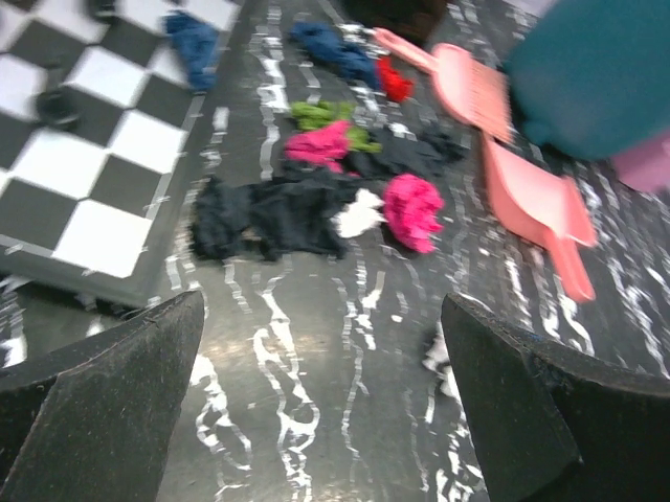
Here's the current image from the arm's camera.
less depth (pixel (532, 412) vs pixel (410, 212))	Pixel (532, 412)
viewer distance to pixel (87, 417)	78 millimeters
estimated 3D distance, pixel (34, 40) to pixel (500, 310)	408 millimeters
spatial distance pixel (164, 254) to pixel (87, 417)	169 millimeters
